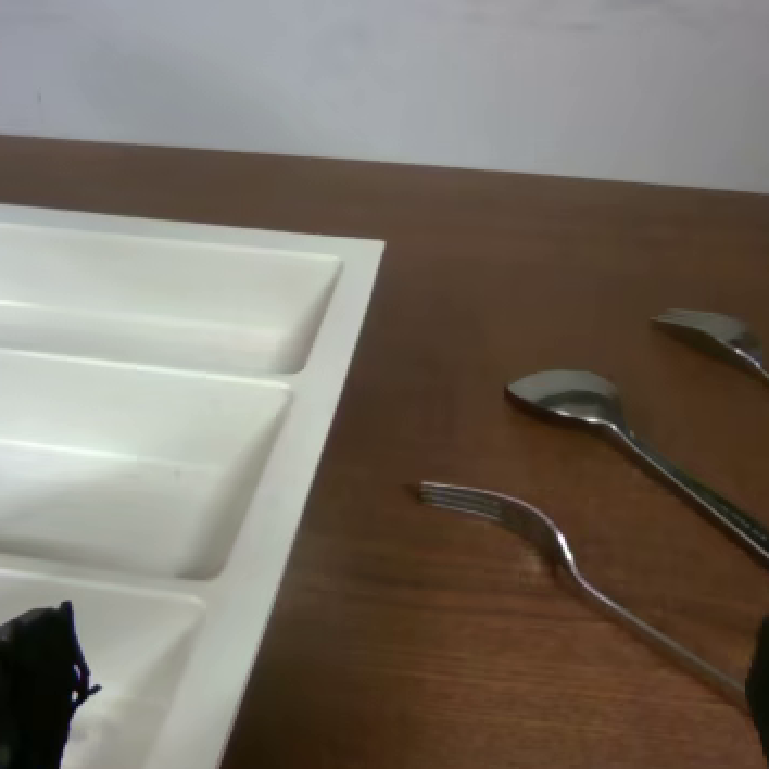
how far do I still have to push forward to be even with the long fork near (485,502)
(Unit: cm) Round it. Roughly 19 centimetres ahead of the tips.
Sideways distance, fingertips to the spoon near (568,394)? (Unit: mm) Probably 79 millimetres to the right.
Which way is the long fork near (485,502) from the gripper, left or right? Right for the long fork near (485,502).
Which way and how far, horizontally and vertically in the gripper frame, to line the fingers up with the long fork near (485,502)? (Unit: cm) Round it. You'd move 3 centimetres to the right and 10 centimetres down.
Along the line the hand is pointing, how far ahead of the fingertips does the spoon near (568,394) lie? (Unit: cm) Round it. 25 centimetres along the approach axis.
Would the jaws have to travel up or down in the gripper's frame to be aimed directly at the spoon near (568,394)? To aim directly at the spoon near (568,394), the end effector must shift, in its own frame, down.
